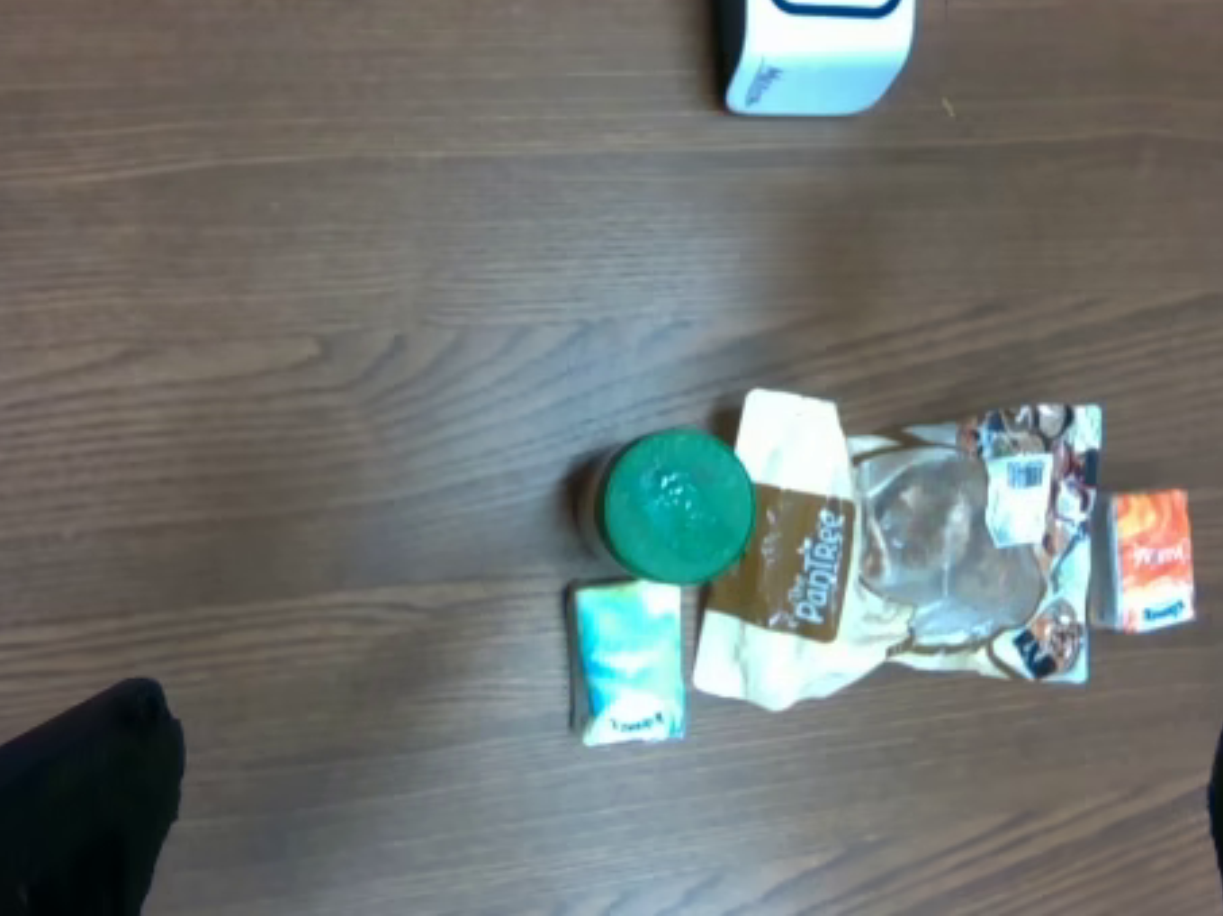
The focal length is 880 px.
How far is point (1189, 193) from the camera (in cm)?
54.7
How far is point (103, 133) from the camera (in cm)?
41.3
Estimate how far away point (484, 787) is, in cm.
42.3
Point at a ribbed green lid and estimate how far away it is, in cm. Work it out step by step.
Location: (681, 493)
Opposite edges: (677, 430), (677, 582)
Span in the image = 582 - 430 = 152 px
True span ≈ 6.3 cm
Distance = focal length · true span / span in the image = 880 · 6.3 / 152 = 36.5 cm
